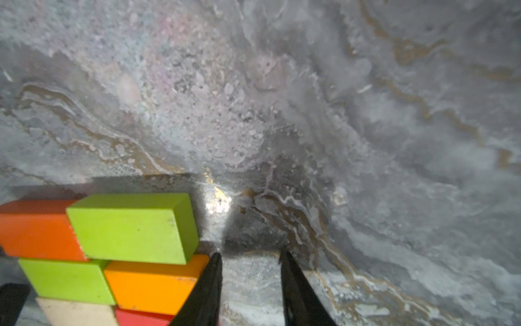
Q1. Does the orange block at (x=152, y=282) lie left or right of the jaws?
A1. My answer: left.

